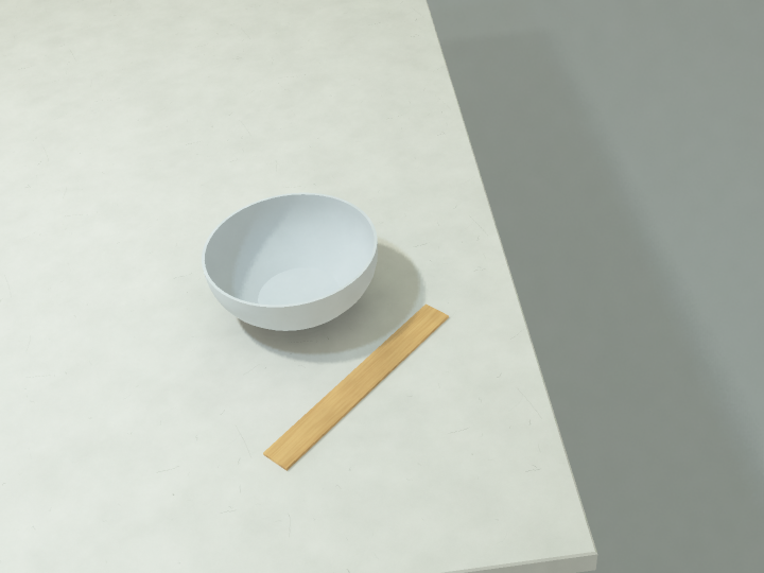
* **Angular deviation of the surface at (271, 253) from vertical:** 49°
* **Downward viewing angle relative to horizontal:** 42°
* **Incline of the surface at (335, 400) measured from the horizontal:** 0°
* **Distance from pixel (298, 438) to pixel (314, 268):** 26.0cm
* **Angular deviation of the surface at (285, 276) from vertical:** 89°
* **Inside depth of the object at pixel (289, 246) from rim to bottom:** 7.5cm
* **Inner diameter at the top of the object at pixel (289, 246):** 19.2cm
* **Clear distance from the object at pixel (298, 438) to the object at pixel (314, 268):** 5.3cm
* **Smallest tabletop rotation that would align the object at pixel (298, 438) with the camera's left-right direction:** 50°
